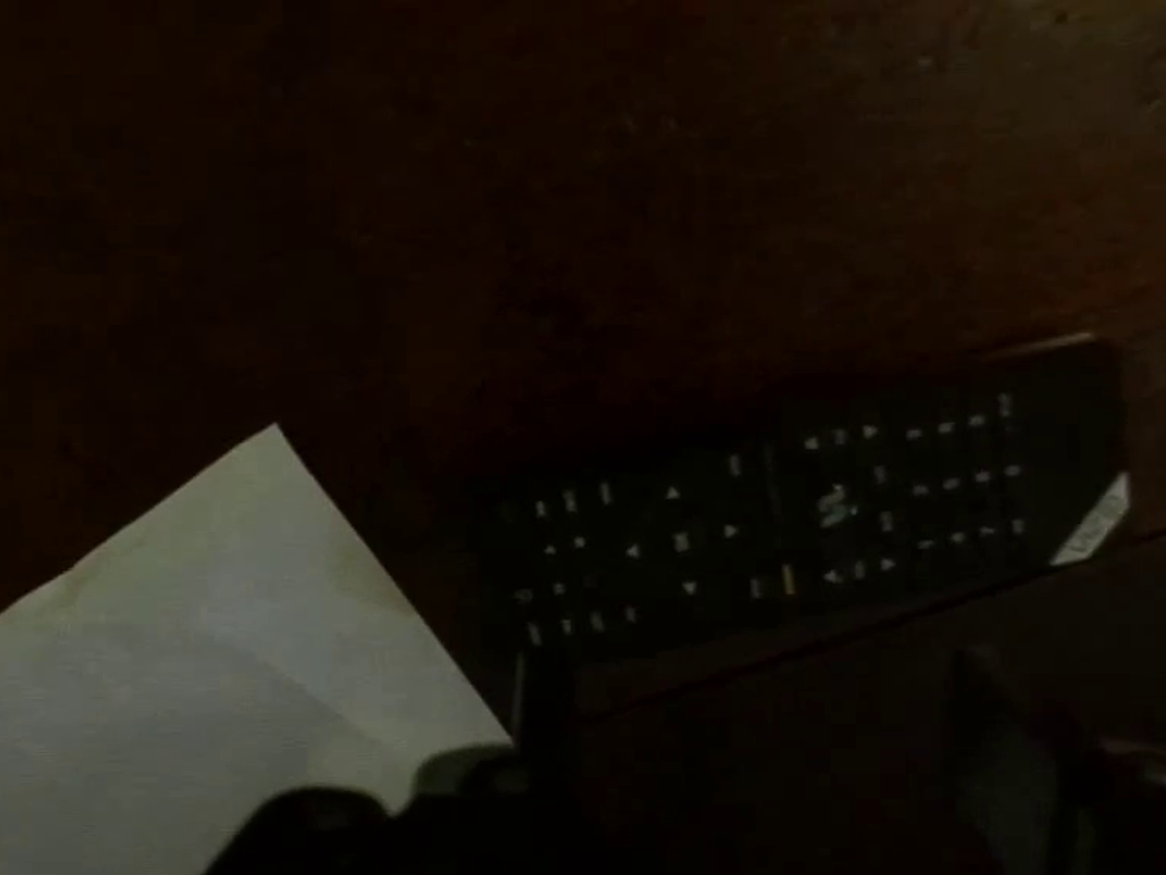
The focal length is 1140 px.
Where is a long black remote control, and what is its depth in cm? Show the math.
Location: (926, 493)
Edge pixels: (507, 600), (1121, 435)
Span in the image = sqrt((1121 - 507)^2 + (600 - 435)^2) = 636 px
Physical span: about 15.4 cm
Distance from the camera = focal length * physical span / span in the image = 1140 * 15.4 / 636 = 27.6 cm
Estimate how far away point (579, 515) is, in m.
0.280
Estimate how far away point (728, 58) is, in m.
0.267
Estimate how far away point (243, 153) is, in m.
0.273
